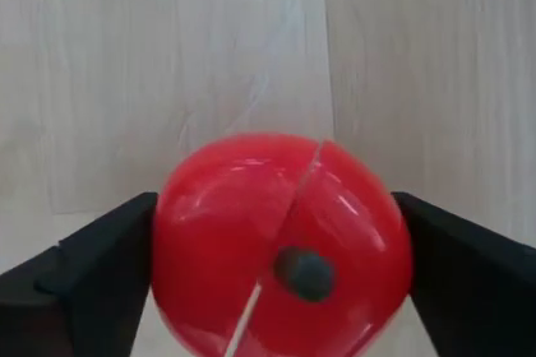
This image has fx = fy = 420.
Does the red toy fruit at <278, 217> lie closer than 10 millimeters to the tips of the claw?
No.
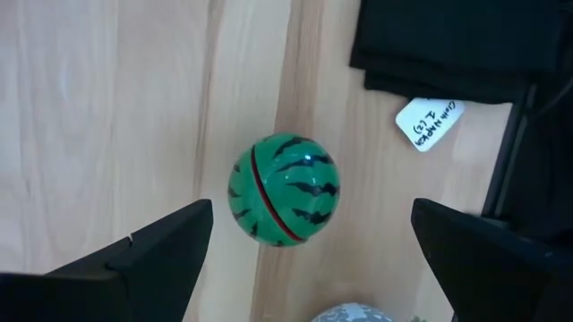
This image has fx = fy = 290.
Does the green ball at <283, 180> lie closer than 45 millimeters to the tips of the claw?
Yes.
